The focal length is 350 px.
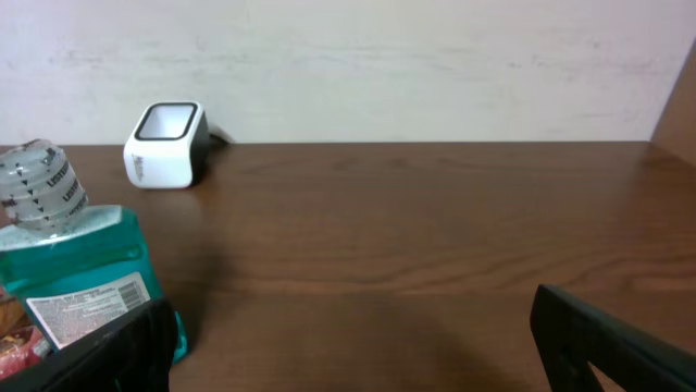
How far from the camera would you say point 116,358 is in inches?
2.84

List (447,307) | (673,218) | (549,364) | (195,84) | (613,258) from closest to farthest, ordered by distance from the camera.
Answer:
1. (549,364)
2. (447,307)
3. (613,258)
4. (673,218)
5. (195,84)

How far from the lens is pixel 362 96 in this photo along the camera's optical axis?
0.562 meters

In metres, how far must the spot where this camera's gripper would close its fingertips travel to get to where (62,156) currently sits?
0.175

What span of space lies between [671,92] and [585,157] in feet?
0.575

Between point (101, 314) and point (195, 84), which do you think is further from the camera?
point (195, 84)

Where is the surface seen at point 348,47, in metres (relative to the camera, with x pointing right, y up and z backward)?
(0.006, 0.219, -0.525)

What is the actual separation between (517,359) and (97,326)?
281 millimetres

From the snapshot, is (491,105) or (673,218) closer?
(673,218)

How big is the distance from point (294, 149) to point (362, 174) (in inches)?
5.49

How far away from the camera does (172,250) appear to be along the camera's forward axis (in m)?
0.366

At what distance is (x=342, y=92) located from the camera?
1.832ft

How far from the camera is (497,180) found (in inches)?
19.21

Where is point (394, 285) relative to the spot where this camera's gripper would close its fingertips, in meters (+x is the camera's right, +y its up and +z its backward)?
(0.045, -0.048, -0.227)

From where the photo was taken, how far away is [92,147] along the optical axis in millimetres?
594

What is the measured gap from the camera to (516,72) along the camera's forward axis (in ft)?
1.772

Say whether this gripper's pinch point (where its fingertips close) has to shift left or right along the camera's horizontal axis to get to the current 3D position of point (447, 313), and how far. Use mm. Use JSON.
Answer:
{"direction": "right", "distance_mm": 86}

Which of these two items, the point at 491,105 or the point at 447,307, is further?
the point at 491,105

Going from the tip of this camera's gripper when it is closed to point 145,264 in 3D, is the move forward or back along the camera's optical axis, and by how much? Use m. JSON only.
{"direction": "forward", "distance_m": 0.114}

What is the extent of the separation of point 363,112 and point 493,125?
0.217 metres

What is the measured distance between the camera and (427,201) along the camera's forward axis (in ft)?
1.452

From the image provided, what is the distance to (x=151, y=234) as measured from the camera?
1.281ft

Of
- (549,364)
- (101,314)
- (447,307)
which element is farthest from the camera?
(447,307)

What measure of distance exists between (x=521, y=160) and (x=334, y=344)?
42.0 cm

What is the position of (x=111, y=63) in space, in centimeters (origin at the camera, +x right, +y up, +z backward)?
(-36.1, 20.2, -54.1)

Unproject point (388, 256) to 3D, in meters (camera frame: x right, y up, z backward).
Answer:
(0.044, -0.062, -0.357)

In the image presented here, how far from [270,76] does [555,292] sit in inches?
20.98
